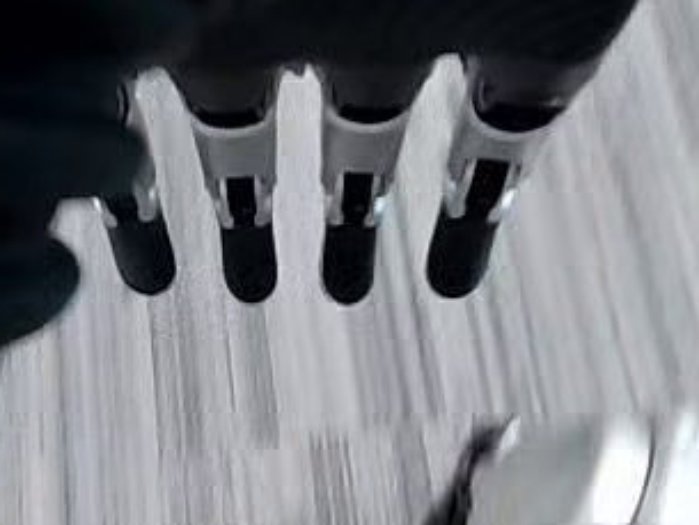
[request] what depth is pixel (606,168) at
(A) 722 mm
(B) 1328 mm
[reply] (A)
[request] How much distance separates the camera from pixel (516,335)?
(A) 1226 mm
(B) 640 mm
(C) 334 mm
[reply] (B)
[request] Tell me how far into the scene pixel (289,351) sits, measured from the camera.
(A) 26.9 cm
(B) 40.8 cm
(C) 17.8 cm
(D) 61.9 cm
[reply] (D)
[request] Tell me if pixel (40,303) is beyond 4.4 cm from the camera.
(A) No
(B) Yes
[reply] (B)
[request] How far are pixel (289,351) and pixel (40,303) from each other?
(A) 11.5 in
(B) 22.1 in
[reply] (B)
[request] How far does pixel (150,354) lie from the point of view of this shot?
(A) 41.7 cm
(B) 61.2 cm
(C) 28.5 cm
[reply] (B)
